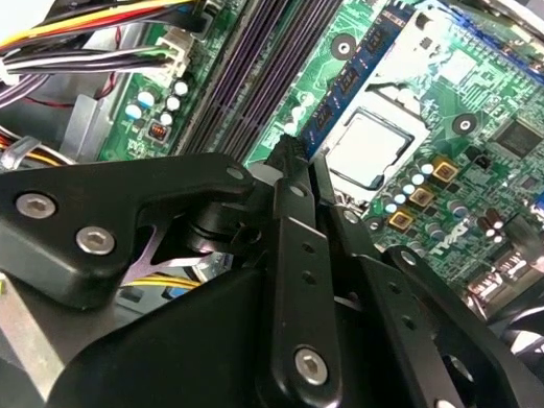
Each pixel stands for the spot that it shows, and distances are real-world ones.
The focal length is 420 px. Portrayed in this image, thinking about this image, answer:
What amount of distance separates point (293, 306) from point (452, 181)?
0.18 m

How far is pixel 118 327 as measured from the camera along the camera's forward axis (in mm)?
73

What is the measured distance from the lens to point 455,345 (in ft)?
0.34

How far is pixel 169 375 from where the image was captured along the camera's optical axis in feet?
0.20

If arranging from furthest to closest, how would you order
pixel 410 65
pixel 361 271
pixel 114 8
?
pixel 410 65
pixel 114 8
pixel 361 271

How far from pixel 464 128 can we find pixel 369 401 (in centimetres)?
17.5

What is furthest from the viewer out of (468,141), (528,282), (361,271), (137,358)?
(528,282)

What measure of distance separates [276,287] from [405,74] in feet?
0.50

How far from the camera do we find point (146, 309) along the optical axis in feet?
1.01

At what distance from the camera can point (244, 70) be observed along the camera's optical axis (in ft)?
0.62

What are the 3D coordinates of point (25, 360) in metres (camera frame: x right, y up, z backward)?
(-0.042, -0.027, -0.070)

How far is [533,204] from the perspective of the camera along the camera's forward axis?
0.24m

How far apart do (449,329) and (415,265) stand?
22mm

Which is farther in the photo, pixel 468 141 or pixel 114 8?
pixel 468 141

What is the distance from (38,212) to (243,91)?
0.14 m

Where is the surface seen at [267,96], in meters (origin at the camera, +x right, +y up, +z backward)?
(-0.002, 0.052, -0.197)

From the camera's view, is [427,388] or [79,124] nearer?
[427,388]

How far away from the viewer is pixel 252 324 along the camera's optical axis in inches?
3.06

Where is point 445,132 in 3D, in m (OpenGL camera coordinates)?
(0.089, 0.037, -0.213)

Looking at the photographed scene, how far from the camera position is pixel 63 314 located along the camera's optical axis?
2.75 inches

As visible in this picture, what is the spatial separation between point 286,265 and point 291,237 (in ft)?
0.04

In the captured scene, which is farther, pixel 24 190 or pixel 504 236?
pixel 504 236

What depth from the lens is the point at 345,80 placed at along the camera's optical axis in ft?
0.54
